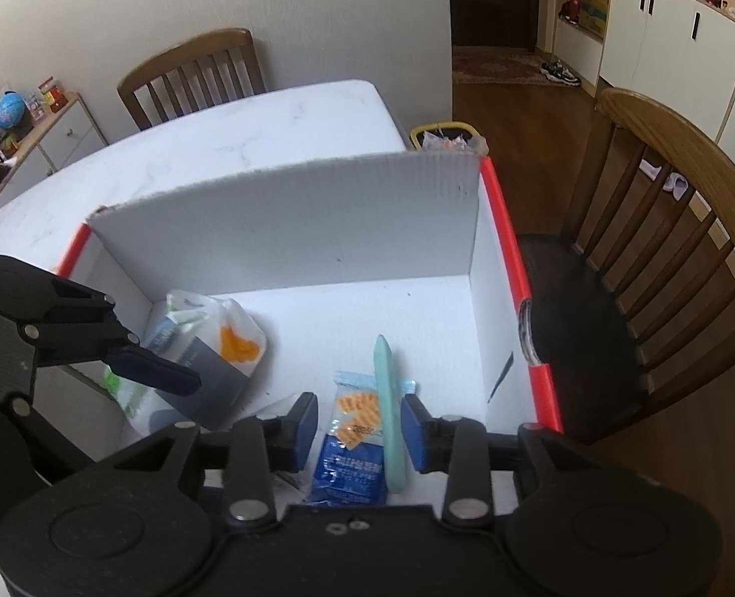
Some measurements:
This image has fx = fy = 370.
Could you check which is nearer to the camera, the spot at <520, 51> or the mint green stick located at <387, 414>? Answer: the mint green stick located at <387, 414>
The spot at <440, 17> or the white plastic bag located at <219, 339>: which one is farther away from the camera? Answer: the spot at <440, 17>
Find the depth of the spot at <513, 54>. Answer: 2200 millimeters
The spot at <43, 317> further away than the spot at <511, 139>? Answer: no
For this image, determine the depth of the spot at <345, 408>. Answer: 215 millimeters
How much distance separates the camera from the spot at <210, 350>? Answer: 214 millimeters
